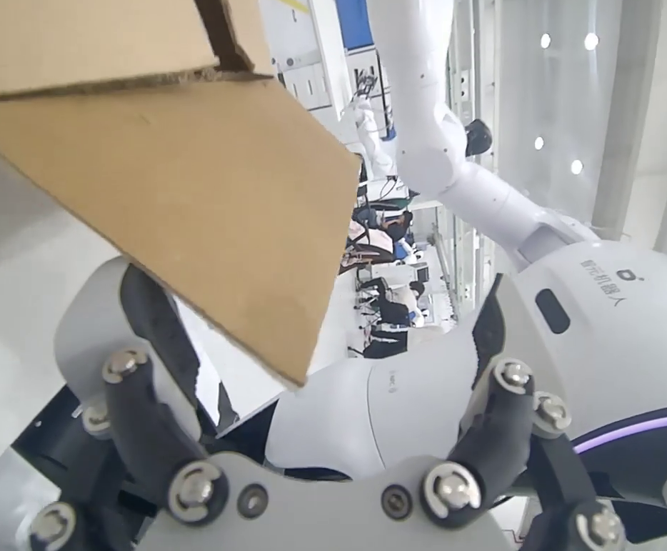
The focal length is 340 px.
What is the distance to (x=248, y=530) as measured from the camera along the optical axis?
57 mm

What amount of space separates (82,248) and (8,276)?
64 millimetres

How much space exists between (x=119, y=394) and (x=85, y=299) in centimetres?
3.0

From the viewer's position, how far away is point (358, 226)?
117.70 inches

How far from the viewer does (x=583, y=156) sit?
515.3 cm

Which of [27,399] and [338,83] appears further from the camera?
[338,83]

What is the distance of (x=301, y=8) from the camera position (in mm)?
3734

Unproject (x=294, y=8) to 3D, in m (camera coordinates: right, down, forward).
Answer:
(-0.424, -2.896, 3.492)

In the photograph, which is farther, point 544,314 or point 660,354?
point 544,314

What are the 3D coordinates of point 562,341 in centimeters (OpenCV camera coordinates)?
(23.9, 6.9, 35.8)

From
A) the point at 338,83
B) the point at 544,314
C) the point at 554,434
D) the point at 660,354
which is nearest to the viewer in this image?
the point at 554,434

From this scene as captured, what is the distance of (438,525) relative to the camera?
5.7 centimetres

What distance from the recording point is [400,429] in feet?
1.491

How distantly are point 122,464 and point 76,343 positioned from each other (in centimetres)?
3.2

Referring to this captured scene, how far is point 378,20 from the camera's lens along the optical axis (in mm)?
396

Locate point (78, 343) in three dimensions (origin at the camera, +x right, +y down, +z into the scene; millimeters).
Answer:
(-63, 17, 82)

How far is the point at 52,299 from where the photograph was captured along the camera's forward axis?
252mm

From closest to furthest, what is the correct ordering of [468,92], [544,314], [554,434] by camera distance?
[554,434]
[544,314]
[468,92]

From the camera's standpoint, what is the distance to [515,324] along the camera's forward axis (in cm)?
10.0

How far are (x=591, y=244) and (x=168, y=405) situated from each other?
0.502 meters

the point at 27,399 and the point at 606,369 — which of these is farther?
the point at 606,369

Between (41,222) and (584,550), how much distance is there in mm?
340

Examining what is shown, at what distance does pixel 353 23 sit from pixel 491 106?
9.597ft
